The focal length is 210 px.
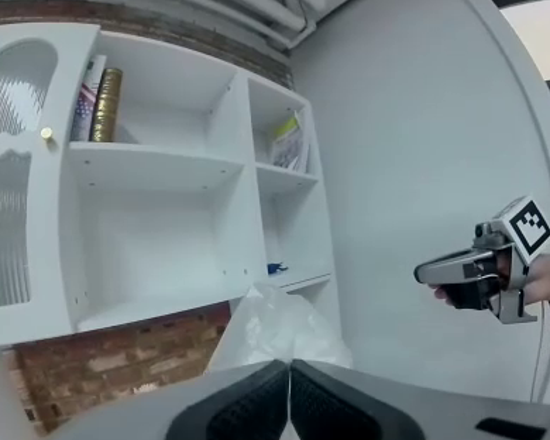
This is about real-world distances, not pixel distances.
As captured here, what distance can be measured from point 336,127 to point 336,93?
20.0cm

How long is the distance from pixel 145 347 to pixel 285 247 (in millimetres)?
610

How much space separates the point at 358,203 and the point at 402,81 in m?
0.61

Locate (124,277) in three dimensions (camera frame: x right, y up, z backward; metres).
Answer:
(-0.412, -0.142, -0.501)

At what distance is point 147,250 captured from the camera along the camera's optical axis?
557 millimetres

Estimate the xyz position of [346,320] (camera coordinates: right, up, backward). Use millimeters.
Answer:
(373, -519, -991)

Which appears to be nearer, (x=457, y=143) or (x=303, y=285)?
(x=303, y=285)

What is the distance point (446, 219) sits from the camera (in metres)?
0.69

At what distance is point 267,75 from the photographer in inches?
46.08

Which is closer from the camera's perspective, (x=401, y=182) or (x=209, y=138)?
(x=209, y=138)

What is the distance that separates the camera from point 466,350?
562 mm

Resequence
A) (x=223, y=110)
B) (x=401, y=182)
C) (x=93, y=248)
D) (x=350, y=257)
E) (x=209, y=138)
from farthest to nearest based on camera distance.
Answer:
(x=350, y=257) > (x=401, y=182) > (x=209, y=138) > (x=223, y=110) > (x=93, y=248)

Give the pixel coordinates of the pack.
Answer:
(274,327)

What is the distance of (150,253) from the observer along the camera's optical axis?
560 mm

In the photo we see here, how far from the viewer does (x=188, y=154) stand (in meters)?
0.45

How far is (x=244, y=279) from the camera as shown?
1.803ft

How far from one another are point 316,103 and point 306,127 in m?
0.56

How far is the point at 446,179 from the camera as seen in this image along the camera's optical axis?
0.70m
